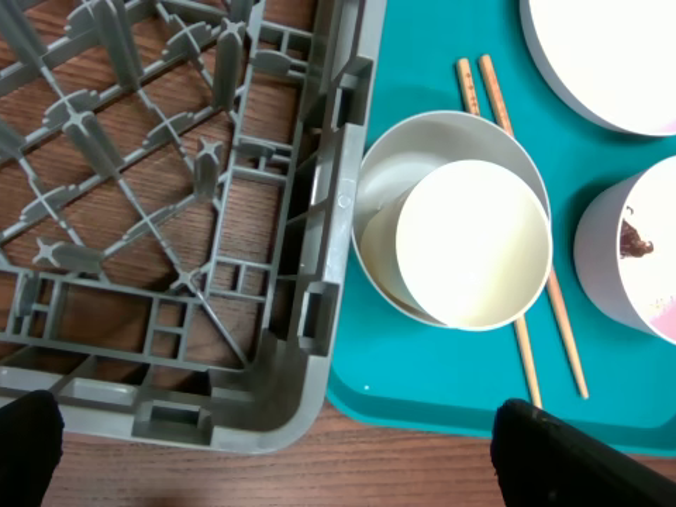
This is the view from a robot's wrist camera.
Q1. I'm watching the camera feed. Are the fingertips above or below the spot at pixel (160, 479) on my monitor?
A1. above

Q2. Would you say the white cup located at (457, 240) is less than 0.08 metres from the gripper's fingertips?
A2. nope

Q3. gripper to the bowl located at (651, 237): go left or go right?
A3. right

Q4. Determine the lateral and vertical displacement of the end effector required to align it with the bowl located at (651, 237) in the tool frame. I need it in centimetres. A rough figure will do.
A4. right by 25; down by 5

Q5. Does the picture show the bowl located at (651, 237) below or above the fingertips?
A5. above

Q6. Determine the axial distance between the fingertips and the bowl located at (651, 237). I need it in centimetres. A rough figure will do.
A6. 21

